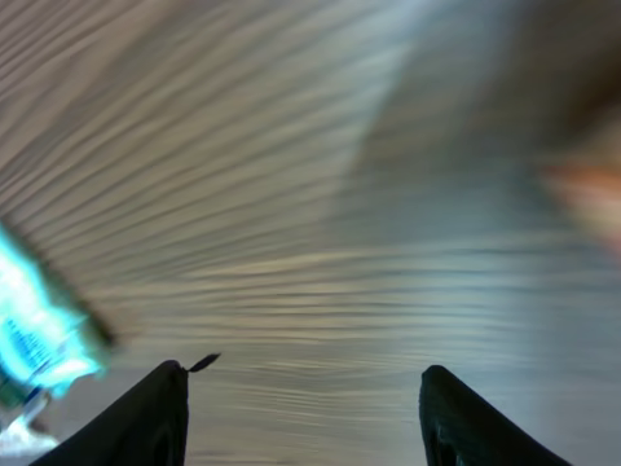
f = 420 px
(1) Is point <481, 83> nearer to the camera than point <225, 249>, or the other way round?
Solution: Point <481, 83>
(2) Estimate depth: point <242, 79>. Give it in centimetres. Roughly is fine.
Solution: 16 centimetres
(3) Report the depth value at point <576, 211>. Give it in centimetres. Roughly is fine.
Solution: 14 centimetres
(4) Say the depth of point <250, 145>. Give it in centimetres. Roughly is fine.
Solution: 18 centimetres
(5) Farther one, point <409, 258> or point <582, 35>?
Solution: Point <409, 258>
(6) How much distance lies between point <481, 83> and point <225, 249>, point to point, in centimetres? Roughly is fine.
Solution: 14 centimetres
